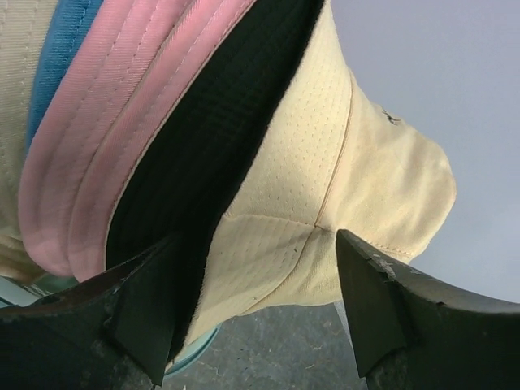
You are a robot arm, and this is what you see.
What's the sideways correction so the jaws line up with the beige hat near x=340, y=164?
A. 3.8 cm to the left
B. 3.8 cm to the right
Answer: B
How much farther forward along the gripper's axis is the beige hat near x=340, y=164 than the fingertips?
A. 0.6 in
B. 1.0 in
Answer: B
